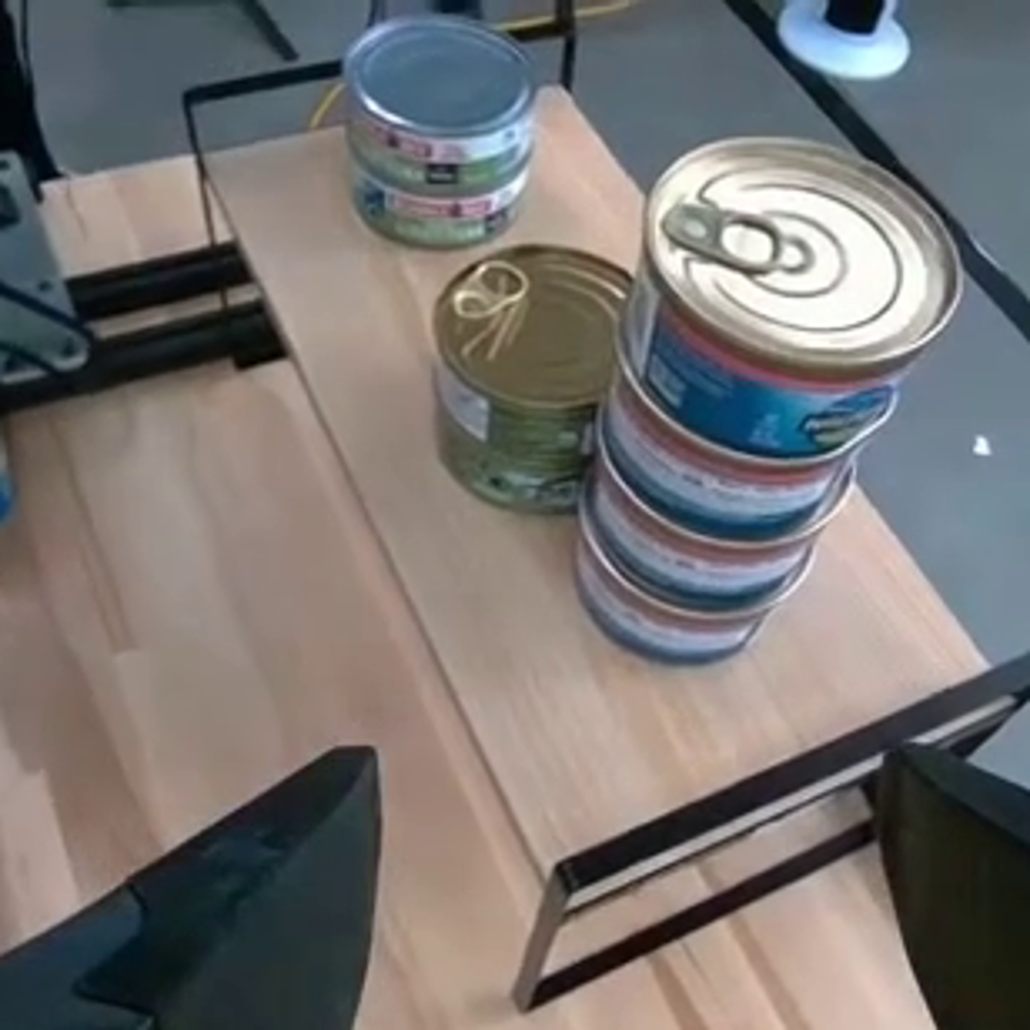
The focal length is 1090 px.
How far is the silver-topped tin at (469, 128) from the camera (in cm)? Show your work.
Actual size: about 8.4 cm
Endpoints: (346, 128), (536, 128)
Size in pixels = 536 - 346 = 190 px
Distance = focal length * actual size / size in pixels = 1090 * 8.4 / 190 = 48.2 cm
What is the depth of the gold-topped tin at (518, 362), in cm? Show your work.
Actual size: about 10.1 cm
Endpoints: (494, 503), (539, 246)
Size in pixels = sqrt((539 - 494)^2 + (503 - 246)^2) = 261 px
Distance = focal length * actual size / size in pixels = 1090 * 10.1 / 261 = 42.2 cm
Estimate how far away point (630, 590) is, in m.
0.380
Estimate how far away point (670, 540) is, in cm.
35.0
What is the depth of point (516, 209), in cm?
52.1
